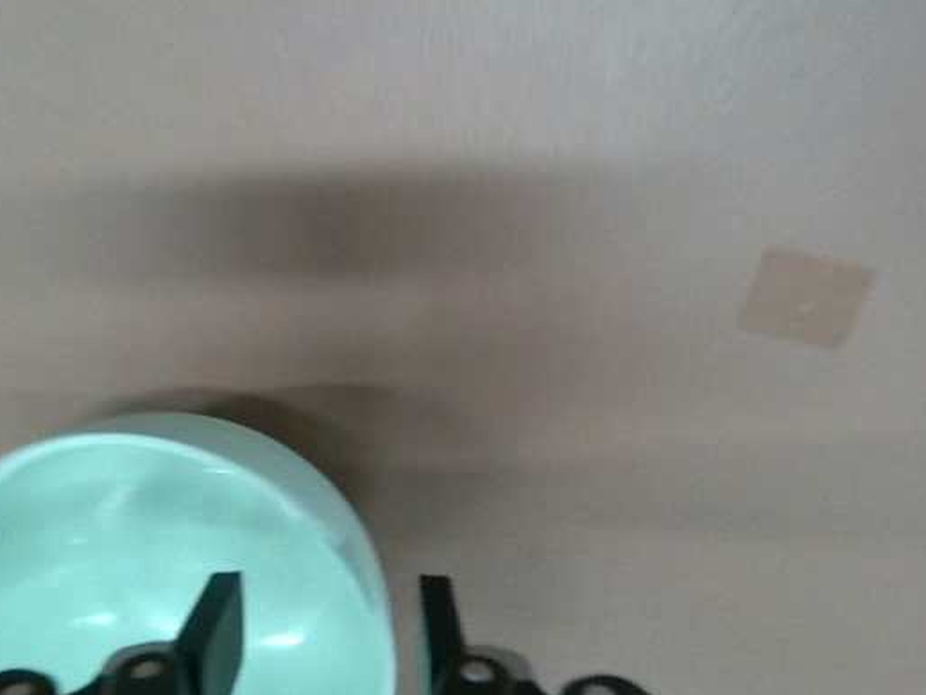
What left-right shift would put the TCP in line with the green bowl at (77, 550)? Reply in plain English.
Around 8.5 cm to the left.
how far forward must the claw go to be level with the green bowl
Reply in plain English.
About 5.8 cm.
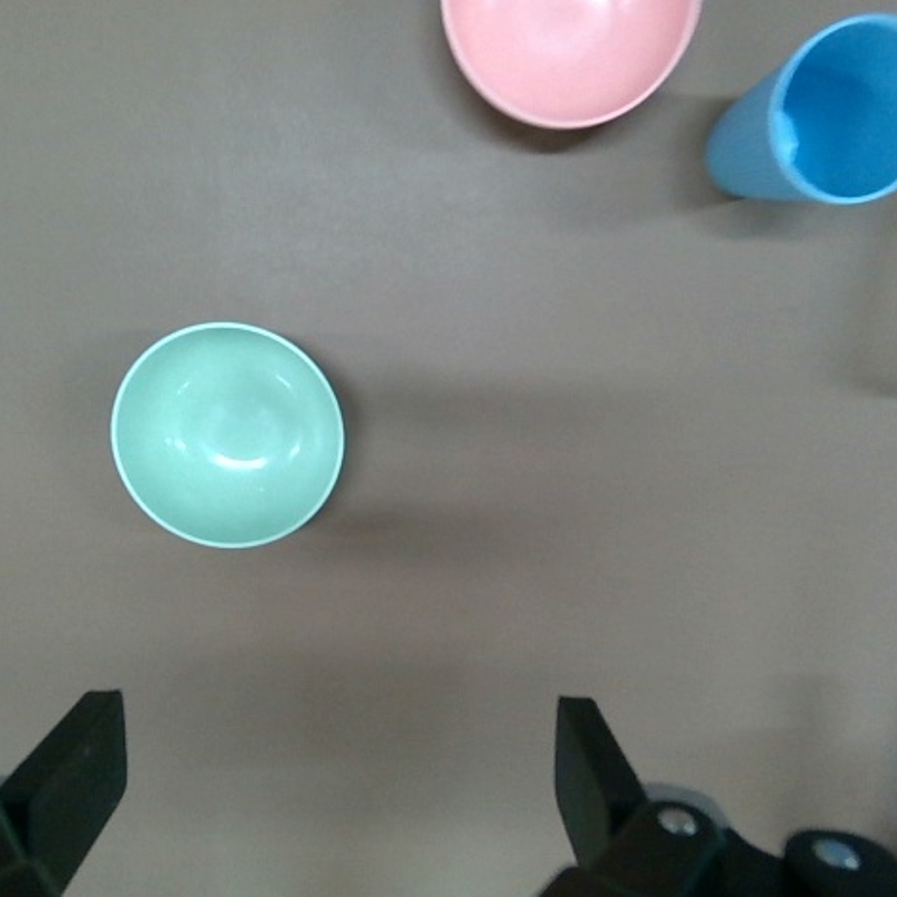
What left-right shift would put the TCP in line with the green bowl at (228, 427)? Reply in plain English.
Around 9.3 cm to the left.
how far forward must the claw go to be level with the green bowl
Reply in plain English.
About 31.4 cm.
